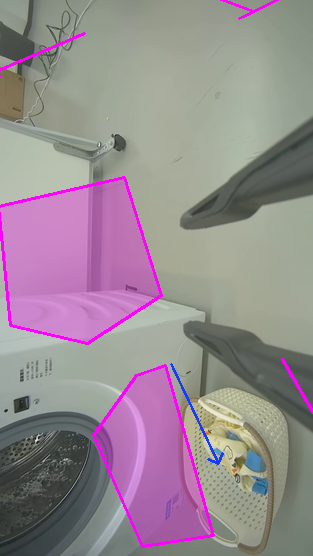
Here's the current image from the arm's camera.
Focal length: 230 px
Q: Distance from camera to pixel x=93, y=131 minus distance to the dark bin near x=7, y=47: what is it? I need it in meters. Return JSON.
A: {"value_m": -0.808}
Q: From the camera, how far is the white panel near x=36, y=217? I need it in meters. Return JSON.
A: {"value_m": 0.903}
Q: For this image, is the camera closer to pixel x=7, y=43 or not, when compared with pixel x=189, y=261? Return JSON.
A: {"value": false}
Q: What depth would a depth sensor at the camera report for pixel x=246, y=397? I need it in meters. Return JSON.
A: {"value_m": 0.523}
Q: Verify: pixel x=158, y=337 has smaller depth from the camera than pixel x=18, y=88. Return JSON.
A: {"value": true}
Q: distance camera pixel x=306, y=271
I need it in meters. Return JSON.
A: {"value_m": 0.467}
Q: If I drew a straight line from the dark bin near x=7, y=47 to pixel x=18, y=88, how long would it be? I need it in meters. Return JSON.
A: {"value_m": 0.341}
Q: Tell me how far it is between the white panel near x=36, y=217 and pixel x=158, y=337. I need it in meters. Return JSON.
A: {"value_m": 0.707}
